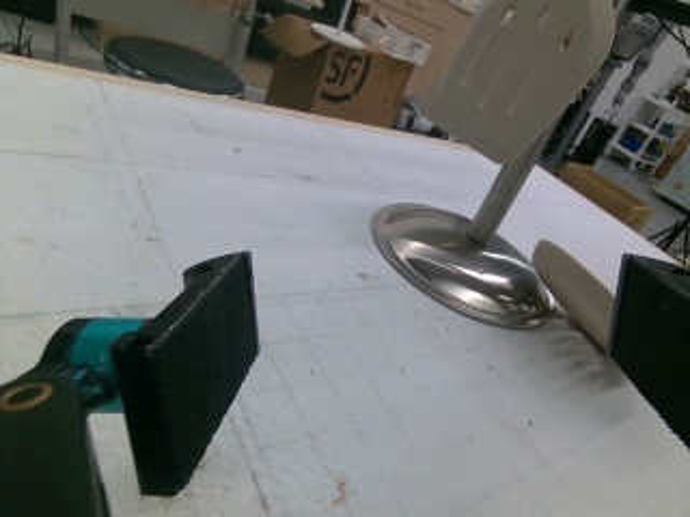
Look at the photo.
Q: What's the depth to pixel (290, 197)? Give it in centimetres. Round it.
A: 33 cm
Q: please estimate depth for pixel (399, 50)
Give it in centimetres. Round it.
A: 188 cm
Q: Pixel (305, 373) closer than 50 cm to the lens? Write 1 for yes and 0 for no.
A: 1
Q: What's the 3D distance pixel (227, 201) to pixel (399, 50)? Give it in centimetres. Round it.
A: 181 cm
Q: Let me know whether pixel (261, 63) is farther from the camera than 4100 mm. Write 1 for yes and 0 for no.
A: 0
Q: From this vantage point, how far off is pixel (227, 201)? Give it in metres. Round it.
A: 0.30 m
